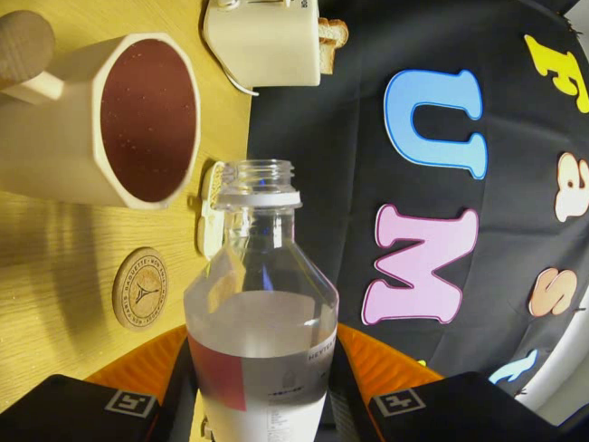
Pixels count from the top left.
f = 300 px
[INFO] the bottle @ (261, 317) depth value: 93mm.
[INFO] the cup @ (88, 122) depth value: 62mm.
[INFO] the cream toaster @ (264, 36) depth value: 313mm.
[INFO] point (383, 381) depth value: 88mm.
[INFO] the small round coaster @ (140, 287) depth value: 224mm.
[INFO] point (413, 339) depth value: 735mm.
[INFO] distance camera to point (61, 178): 75mm.
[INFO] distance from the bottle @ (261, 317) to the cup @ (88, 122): 86mm.
